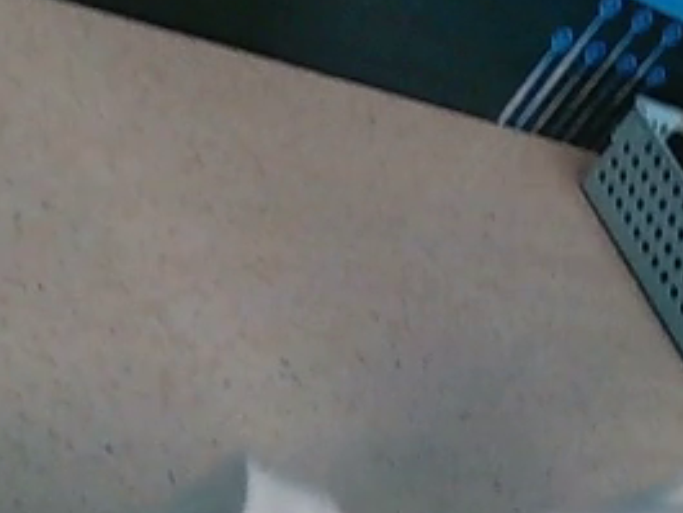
Along the viewing direction, how far away is point x=24, y=70? 564 millimetres
Is it point x=359, y=331 or point x=442, y=155 that's closer to the camera? point x=359, y=331
Which has the larger depth value, point x=130, y=313 or point x=305, y=45? point x=305, y=45
How much is the distance from point x=617, y=375 to point x=442, y=155? 200 millimetres
What's the depth of point x=148, y=86 in this frame? 607 millimetres
Please verify whether the lens is less than 1000 millimetres from point x=617, y=375. yep
